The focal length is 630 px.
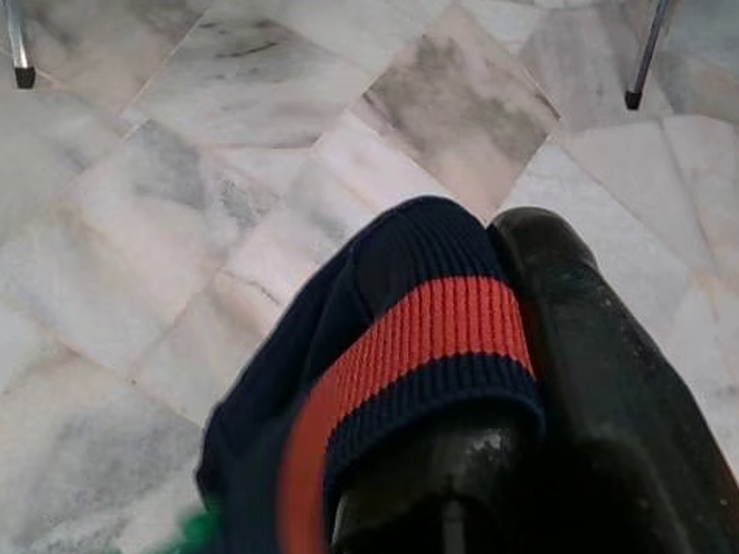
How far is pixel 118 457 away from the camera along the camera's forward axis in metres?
0.761

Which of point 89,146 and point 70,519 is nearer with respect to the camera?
point 70,519

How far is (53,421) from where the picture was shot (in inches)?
30.19

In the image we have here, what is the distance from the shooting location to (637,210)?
1.019m

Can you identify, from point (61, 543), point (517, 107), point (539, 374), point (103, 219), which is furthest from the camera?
point (517, 107)

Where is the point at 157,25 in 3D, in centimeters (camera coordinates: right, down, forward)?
(-36.3, -43.2, 106.1)

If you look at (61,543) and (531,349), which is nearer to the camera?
(531,349)

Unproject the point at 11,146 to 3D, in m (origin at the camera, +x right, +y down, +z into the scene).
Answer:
(-0.528, -0.193, 0.923)

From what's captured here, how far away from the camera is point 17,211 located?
2.892 feet

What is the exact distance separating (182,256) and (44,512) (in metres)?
0.354

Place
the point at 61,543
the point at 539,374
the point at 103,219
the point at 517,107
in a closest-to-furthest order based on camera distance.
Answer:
the point at 539,374
the point at 61,543
the point at 103,219
the point at 517,107

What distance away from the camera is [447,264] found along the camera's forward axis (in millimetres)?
67

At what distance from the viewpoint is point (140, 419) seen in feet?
2.563

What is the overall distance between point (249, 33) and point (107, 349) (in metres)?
0.600

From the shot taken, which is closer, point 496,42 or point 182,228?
point 182,228

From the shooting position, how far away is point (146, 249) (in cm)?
88.1

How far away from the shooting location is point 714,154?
43.17 inches

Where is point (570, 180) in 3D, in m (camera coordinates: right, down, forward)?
(0.337, -0.161, 1.026)

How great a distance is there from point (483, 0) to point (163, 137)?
675mm

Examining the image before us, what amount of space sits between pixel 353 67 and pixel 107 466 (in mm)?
731

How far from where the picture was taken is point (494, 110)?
42.16 inches

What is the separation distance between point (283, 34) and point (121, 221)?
447 millimetres

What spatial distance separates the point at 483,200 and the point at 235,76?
1.512ft
